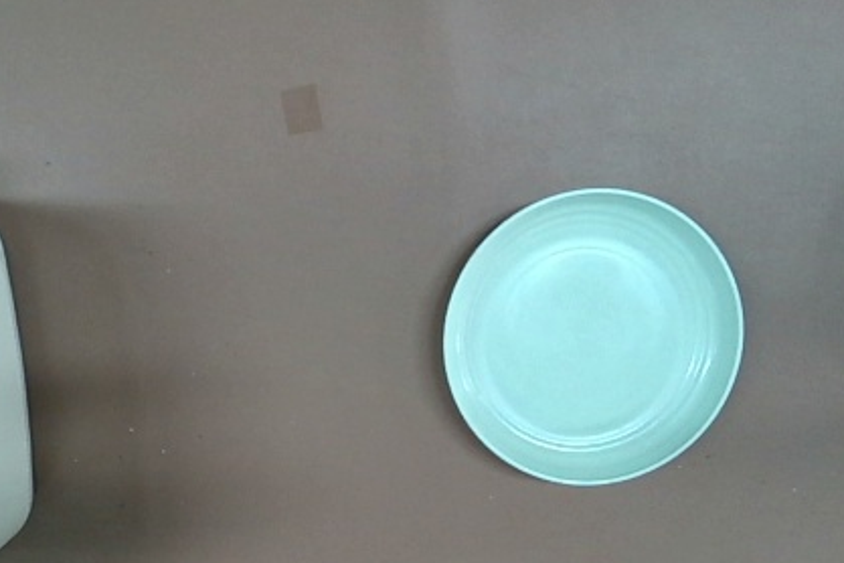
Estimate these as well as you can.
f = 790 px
Operator: Is the plate at pixel (594, 327) more than 30 cm wide, edge to edge?
Robot: Nope.
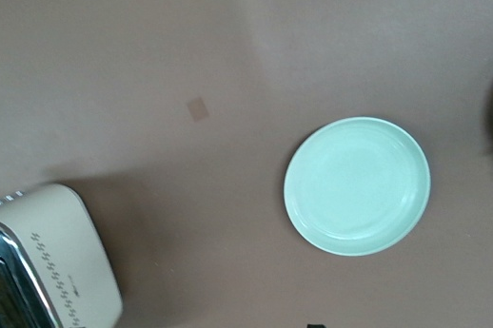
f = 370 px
Operator: Is the pale mint-green plate at pixel (358, 185) more than 30 cm wide, edge to edge?
Robot: Nope.
